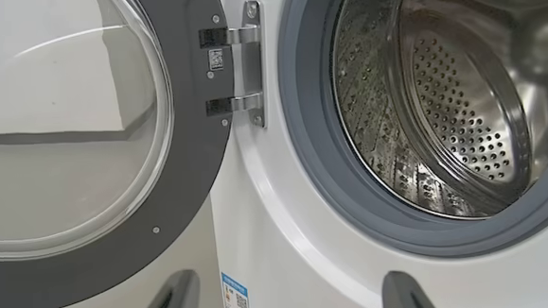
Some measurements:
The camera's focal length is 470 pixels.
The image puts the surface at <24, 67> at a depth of 16.8 in.
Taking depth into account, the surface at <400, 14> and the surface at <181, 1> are 15.8 in apart.
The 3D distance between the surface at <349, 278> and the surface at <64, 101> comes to 14.4 in.
